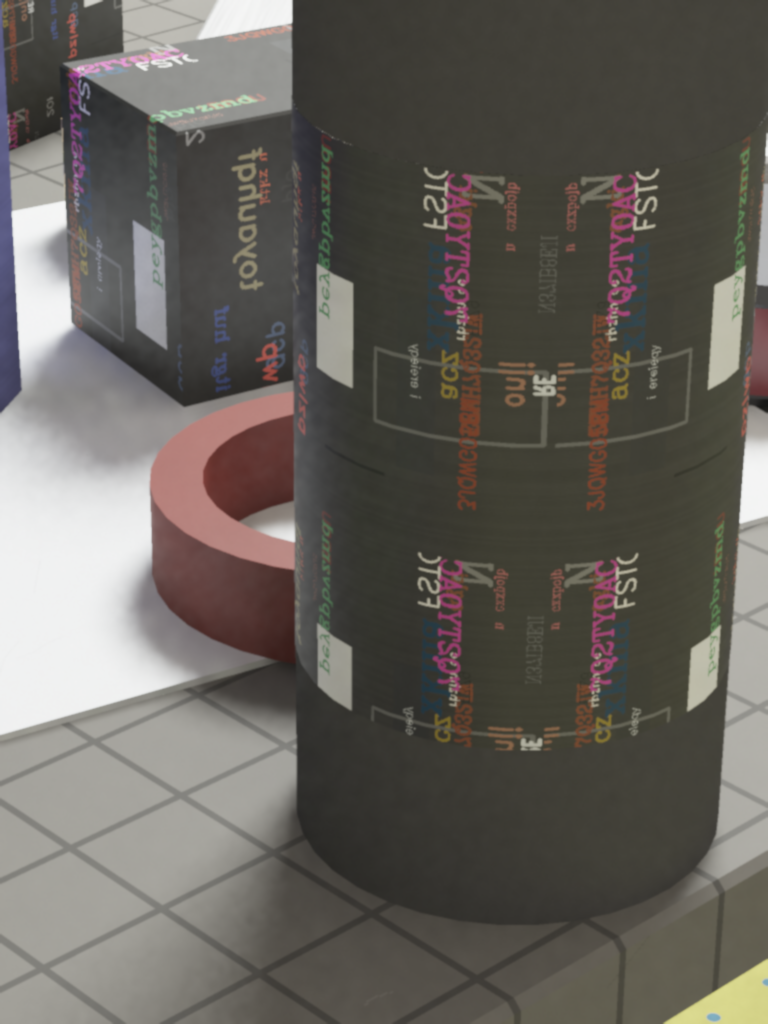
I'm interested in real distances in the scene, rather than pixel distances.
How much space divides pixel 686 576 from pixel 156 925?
0.12m

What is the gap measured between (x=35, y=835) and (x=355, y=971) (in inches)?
3.17

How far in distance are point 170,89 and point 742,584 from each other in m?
0.21

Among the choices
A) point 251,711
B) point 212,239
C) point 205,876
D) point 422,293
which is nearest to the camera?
point 422,293

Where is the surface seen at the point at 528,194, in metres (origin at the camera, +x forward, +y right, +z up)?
(0.498, 0.025, 0.055)

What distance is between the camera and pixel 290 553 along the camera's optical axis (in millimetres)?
649

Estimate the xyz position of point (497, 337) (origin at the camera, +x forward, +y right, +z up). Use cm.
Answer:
(51.0, 2.0, 3.1)

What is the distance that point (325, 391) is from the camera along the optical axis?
537 millimetres

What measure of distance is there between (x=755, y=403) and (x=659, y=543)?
0.25 metres

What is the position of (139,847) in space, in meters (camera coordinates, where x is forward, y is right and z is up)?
(0.590, -0.050, -0.068)

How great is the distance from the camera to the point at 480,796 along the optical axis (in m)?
0.55

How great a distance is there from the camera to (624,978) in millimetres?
566

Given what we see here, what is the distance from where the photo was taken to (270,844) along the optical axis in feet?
1.94

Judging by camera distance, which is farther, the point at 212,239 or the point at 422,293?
the point at 212,239

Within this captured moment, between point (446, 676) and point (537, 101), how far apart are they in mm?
114

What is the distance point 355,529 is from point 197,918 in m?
0.09

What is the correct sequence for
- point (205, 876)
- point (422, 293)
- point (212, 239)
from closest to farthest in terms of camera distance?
point (422, 293) < point (205, 876) < point (212, 239)

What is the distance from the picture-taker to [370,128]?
50.4cm

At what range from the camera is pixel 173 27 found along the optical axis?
1081mm

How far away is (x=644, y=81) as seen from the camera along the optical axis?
1.615ft

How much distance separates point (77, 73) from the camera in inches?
30.81

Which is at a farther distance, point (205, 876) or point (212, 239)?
point (212, 239)
